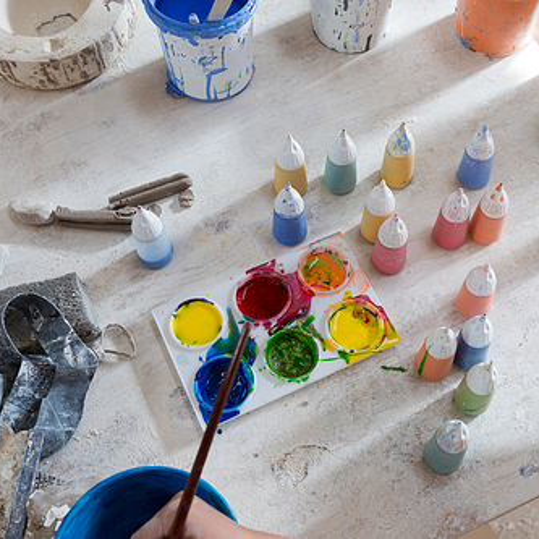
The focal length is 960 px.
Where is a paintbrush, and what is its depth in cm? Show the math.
Pixel: (209, 434)
Opposite edges: (174, 538), (248, 322)
Span in the image = sqrt((248 - 174)^2 + (538 - 322)^2) = 228 px
True span: about 14.3 cm
Depth = focal length * true span / span in the image = 960 * 14.3 / 228 = 60.2 cm
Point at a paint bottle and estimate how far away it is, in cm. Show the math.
Pixel: (398, 159)
Opposite edges: (395, 188), (403, 122)
Span in the image = sqrt((403 - 395)^2 + (188 - 122)^2) = 66 px
True span: about 6.1 cm
Depth = focal length * true span / span in the image = 960 * 6.1 / 66 = 88.7 cm
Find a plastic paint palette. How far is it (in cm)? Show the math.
Pixel: (279, 331)
Opposite edges: (172, 360), (373, 292)
Span in the image = sqrt((373 - 172)^2 + (360 - 292)^2) = 212 px
True span: about 18.3 cm
Depth = focal length * true span / span in the image = 960 * 18.3 / 212 = 82.9 cm
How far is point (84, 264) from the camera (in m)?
0.847
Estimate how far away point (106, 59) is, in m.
0.952
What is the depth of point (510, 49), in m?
1.003
